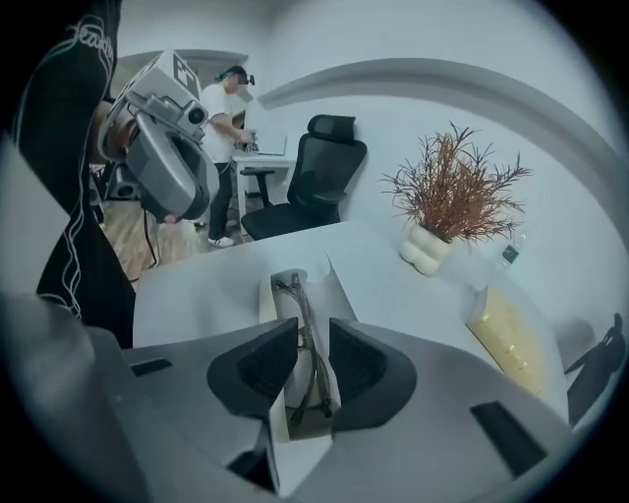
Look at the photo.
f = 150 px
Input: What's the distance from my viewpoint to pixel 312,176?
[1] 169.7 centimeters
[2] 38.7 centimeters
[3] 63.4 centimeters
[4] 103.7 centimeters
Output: 4
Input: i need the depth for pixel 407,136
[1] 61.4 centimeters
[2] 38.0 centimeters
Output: 1
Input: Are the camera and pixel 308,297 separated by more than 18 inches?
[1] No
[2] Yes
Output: 1
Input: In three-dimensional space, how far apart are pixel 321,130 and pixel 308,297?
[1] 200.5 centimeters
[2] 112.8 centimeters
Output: 2
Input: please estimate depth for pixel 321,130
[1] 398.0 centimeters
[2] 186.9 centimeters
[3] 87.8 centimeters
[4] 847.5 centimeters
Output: 3
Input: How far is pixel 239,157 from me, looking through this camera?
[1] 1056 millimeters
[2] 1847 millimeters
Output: 1
